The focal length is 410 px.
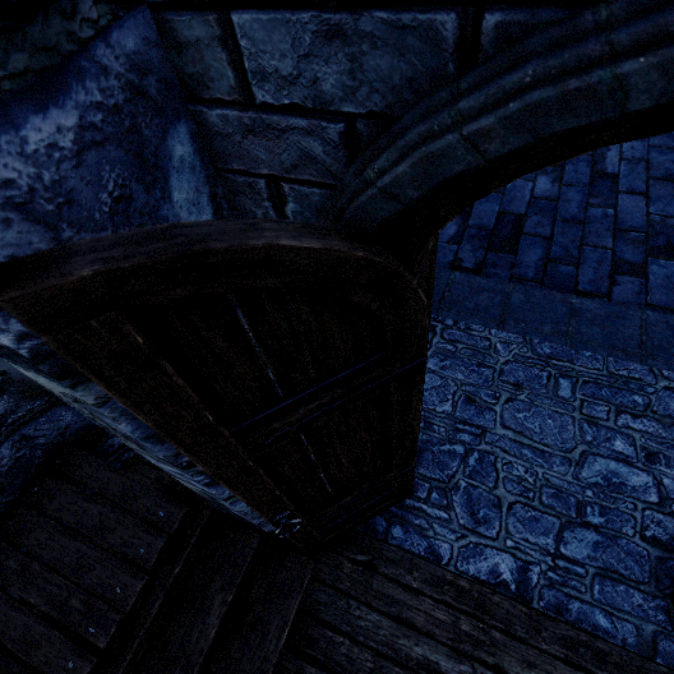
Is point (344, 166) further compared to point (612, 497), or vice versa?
point (612, 497)

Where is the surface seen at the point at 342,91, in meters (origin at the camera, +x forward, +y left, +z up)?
(0.81, -0.01, 0.50)

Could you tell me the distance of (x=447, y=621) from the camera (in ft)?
8.06

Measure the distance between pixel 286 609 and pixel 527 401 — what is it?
221cm

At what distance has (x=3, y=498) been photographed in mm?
2507

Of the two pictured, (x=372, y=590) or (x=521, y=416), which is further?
(x=521, y=416)

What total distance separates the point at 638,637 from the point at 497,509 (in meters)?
0.91

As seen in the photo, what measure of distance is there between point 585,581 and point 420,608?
3.28 ft

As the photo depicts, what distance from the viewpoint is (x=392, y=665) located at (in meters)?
2.37

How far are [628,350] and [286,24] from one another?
3578mm

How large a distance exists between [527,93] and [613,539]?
2.96 m

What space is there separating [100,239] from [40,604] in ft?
8.25

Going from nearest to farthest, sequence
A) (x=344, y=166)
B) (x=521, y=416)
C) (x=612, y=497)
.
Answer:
(x=344, y=166)
(x=612, y=497)
(x=521, y=416)

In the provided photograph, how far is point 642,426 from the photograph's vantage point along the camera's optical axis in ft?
9.68

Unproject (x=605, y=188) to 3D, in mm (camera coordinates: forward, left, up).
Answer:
(4488, -2966, 1648)

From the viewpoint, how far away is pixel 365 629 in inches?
97.6

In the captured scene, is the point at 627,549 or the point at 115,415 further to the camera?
the point at 627,549

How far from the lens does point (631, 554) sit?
254 cm

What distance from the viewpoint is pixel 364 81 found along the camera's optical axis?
2.56 feet

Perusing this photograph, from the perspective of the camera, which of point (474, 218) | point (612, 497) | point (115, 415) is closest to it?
point (115, 415)

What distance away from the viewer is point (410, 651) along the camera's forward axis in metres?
2.40

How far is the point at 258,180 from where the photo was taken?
3.62ft

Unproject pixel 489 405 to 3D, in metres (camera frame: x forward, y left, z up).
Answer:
(3.18, -1.18, -0.52)
